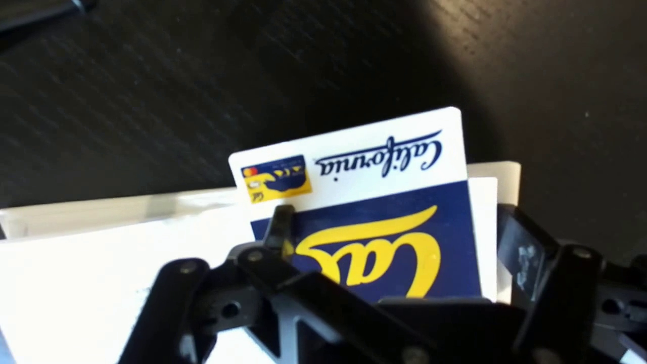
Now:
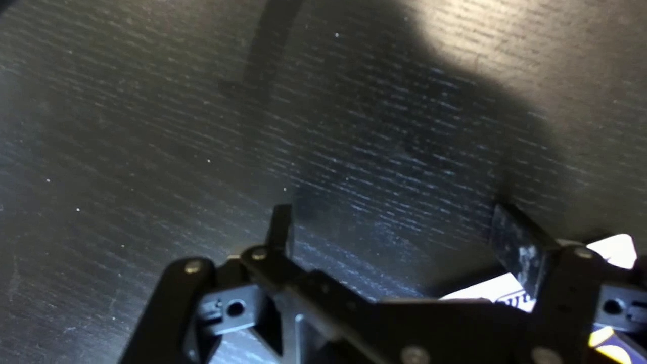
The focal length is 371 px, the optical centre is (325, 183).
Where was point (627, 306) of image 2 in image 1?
on the gripper
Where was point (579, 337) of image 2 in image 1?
on the gripper
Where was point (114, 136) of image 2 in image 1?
out of view
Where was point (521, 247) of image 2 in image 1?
on the gripper
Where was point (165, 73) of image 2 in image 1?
out of view
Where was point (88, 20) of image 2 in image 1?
out of view
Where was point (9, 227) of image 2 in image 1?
out of view
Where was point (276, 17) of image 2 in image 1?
out of view
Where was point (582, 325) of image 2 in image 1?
on the gripper
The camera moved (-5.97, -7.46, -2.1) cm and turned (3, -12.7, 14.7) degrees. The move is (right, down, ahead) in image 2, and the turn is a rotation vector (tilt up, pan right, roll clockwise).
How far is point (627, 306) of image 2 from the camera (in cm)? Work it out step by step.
Same point in image 1: it moves with the camera, so can't triangulate
Depth ≈ 11.2 cm
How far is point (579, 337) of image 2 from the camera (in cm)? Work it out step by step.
Same point in image 1: it moves with the camera, so can't triangulate
Depth ≈ 7.4 cm
